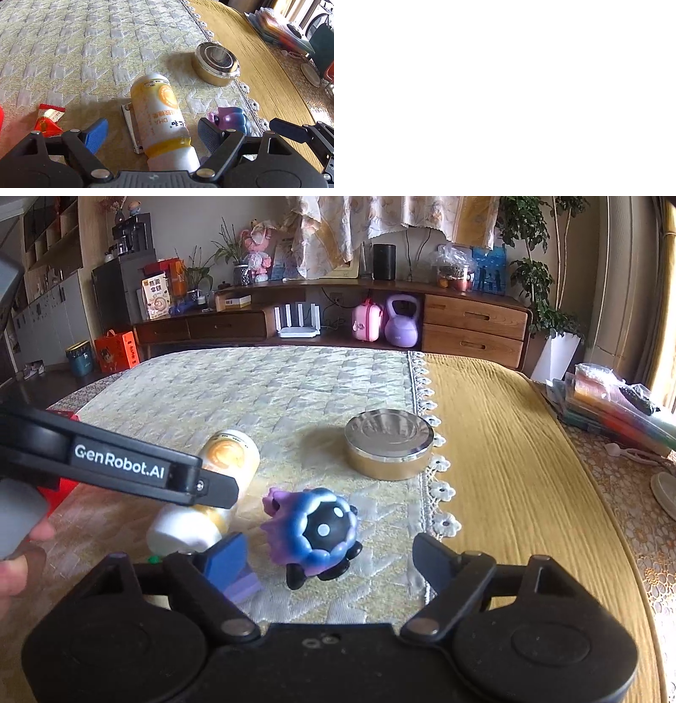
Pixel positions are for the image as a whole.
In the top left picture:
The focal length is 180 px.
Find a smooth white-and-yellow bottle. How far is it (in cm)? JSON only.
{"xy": [161, 120], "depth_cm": 15.3}
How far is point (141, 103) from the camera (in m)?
0.17
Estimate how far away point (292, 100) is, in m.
0.28
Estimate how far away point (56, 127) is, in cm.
15.3
